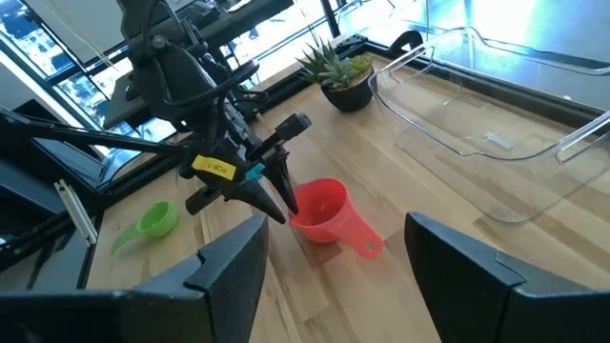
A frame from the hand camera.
the red cup from gripper fingertips (centimetres): 24.4
